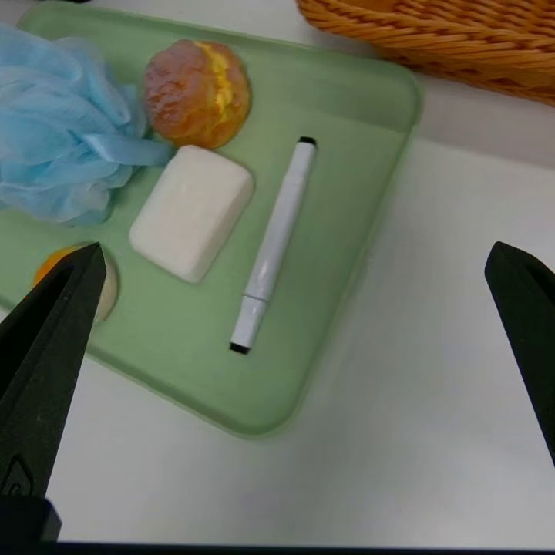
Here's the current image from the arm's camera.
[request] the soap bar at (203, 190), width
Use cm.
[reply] I'd say 6 cm.
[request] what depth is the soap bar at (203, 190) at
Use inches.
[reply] The depth is 13 in.
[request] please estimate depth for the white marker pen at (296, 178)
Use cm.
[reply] The camera is 34 cm from the white marker pen at (296, 178).
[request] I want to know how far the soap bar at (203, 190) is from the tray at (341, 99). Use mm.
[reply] Approximately 118 mm.
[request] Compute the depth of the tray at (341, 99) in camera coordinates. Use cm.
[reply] Looks like 36 cm.
